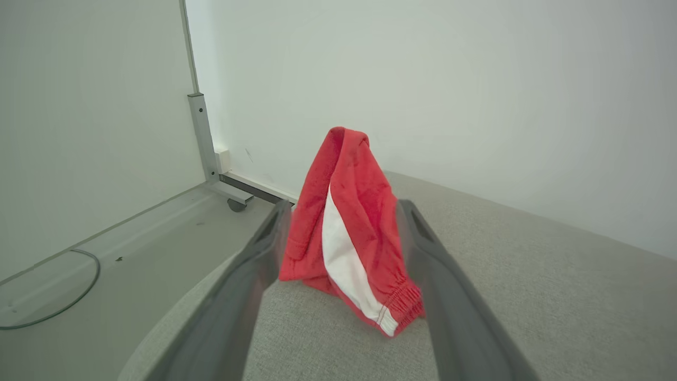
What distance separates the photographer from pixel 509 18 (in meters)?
0.46

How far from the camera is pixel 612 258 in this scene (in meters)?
0.34

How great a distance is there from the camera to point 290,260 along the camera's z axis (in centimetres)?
26.2

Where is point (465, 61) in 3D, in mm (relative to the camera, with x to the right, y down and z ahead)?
(259, -287, 514)

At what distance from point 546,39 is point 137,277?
3.651ft

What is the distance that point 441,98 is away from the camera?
560 millimetres

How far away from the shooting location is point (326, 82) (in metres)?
0.67

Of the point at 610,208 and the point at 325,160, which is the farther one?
the point at 610,208

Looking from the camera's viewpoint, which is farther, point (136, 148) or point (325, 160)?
point (136, 148)

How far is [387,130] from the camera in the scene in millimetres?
646

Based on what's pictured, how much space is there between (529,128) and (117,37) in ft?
3.10

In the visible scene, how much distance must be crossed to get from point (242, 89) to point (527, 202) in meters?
0.85

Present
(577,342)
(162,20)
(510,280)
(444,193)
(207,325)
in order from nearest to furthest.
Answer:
(207,325) → (577,342) → (510,280) → (444,193) → (162,20)

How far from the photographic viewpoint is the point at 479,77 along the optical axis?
20.20 inches

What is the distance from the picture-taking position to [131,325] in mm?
594

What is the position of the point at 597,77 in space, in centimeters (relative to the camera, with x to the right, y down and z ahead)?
(46.2, -22.1, 43.0)

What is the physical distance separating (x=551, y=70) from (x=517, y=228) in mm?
320
